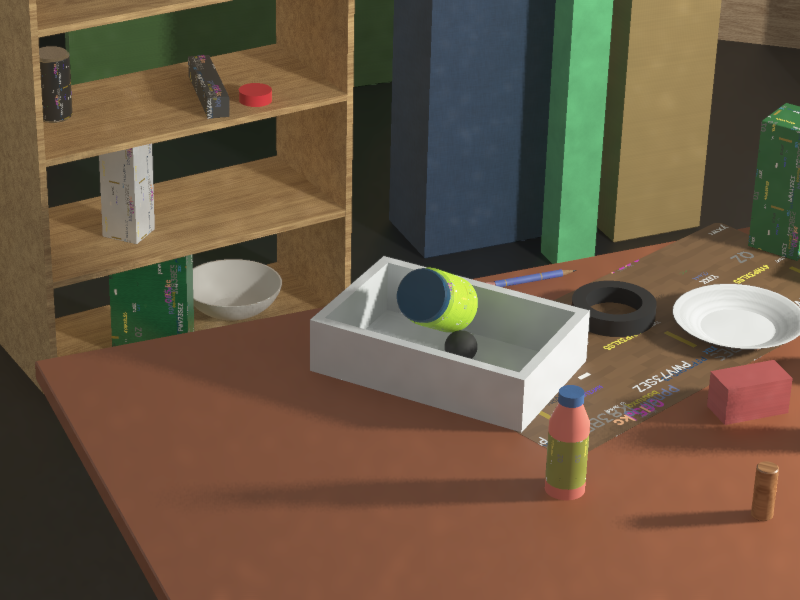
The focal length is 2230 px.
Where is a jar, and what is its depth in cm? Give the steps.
Pixel: (437, 299)
Opposite edges: (427, 327), (446, 272)
Apparent size = √((446 - 427)² + (327 - 272)²) = 58 px
True size ≈ 7.3 cm
Depth = focal length · true size / apparent size = 2230 · 7.3 / 58 = 280.7 cm
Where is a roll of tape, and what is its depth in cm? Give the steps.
Pixel: (621, 296)
Opposite edges: (582, 309), (655, 309)
Apparent size = 655 - 582 = 73 px
True size ≈ 9.8 cm
Depth = focal length · true size / apparent size = 2230 · 9.8 / 73 = 299.4 cm
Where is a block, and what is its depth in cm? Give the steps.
Pixel: (749, 392)
Opposite edges: (708, 399), (791, 384)
Apparent size = √((791 - 708)² + (399 - 384)²) = 84 px
True size ≈ 10.5 cm
Depth = focal length · true size / apparent size = 2230 · 10.5 / 84 = 278.8 cm
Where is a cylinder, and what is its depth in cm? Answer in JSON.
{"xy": [764, 491], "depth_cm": 257.0}
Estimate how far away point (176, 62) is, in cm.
511.0
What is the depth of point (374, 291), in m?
2.95
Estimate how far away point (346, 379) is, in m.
2.84
